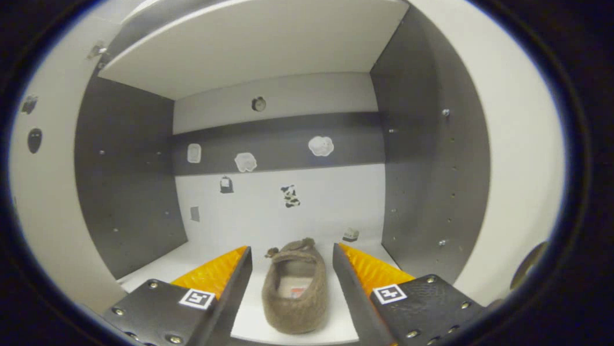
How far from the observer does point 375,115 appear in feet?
1.154

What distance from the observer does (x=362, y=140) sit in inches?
14.07

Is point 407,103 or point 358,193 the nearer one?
point 407,103

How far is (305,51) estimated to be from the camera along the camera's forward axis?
261 millimetres

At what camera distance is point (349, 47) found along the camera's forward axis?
0.247 metres

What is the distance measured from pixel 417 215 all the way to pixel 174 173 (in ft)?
1.675

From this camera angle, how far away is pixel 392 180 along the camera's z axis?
0.330 m

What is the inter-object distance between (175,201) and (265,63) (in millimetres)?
410

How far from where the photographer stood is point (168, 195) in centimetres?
34.5

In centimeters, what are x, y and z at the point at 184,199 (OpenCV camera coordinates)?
(-29.8, 7.5, 37.9)

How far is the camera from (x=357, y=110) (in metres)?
0.353

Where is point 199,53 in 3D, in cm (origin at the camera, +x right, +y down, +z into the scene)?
(-17.0, -22.4, 20.6)

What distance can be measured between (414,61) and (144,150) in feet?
1.640

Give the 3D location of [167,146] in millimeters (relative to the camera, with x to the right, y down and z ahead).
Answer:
(-332, -74, 349)

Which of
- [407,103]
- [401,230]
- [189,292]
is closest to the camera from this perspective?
[189,292]

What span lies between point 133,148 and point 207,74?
227mm

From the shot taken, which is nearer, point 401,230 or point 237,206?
point 401,230

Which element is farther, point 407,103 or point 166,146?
point 166,146

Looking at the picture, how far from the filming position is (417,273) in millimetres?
199

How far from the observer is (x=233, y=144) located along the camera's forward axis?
1.200 feet

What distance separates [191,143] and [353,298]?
44.3 cm

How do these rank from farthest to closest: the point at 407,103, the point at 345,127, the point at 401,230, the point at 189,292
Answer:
the point at 345,127, the point at 401,230, the point at 407,103, the point at 189,292

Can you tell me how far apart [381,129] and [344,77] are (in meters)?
0.150
